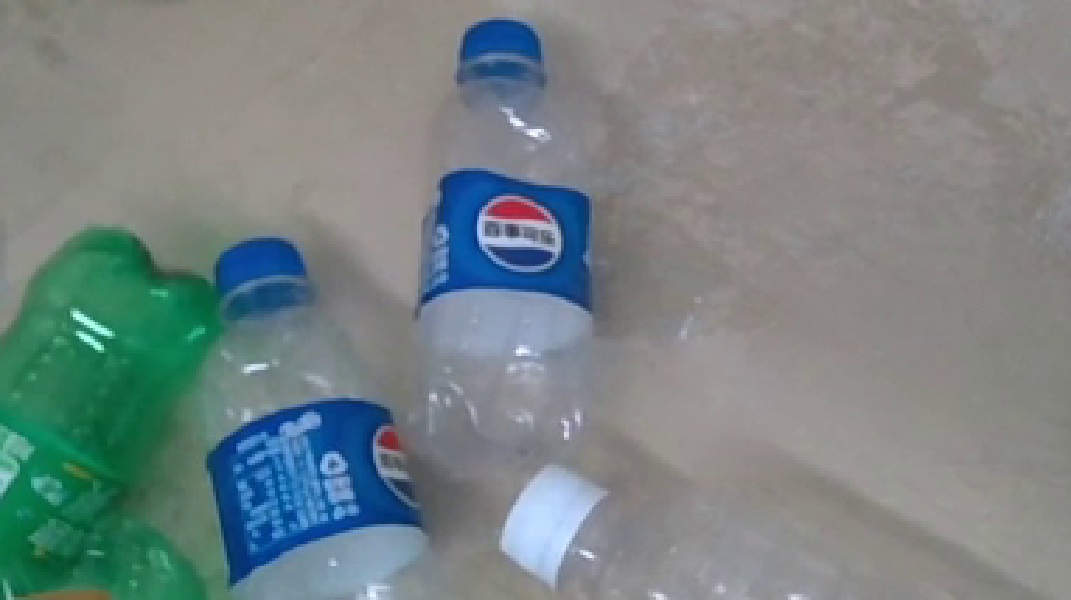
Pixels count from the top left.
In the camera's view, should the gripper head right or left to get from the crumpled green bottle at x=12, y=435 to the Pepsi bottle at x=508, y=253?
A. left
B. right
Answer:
B
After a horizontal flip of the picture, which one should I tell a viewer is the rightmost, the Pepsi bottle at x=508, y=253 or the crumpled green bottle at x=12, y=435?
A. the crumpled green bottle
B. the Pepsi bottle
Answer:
A
